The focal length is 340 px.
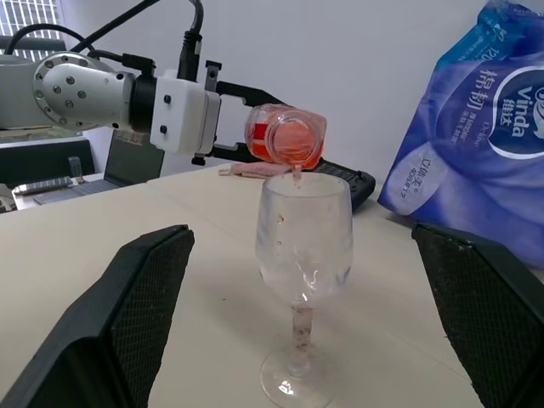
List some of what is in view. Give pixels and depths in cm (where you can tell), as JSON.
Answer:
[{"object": "glass", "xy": [305, 234]}, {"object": "orange-red drink", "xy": [289, 140], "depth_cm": 23.4}]

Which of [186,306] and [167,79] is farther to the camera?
[186,306]

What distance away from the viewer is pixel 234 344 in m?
0.31

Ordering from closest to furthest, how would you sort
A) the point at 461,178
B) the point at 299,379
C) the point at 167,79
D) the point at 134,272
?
the point at 134,272 < the point at 167,79 < the point at 299,379 < the point at 461,178

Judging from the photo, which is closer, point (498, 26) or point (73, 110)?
point (73, 110)

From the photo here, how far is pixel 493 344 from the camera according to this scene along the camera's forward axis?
0.07 m

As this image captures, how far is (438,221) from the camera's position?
48.0 cm

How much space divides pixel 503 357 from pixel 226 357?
0.891ft

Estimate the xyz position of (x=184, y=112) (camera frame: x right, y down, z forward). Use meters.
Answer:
(-0.052, -0.057, 0.208)

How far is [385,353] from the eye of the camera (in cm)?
30.2

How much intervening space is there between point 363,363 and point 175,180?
0.56m

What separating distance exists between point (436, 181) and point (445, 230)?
44.6 centimetres

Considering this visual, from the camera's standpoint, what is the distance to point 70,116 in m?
0.24

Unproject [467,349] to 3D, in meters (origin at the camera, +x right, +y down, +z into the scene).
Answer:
(0.046, 0.033, 0.076)

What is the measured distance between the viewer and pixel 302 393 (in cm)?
26.5

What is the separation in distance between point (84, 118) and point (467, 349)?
0.884ft

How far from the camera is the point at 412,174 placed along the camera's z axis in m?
0.52

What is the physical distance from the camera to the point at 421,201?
1.643ft
